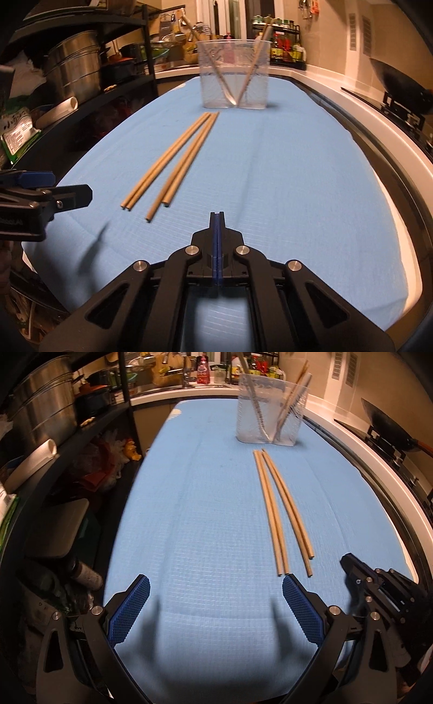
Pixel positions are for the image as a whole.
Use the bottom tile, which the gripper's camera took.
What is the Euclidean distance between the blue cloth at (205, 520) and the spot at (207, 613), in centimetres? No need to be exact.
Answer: around 10 centimetres
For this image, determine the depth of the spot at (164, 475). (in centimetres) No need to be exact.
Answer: around 24 centimetres
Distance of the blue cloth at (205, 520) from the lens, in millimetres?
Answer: around 192 millimetres
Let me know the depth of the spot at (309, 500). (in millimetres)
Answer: around 218 millimetres
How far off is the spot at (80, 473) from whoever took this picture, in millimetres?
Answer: around 461 millimetres
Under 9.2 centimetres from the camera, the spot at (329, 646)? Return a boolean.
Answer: true
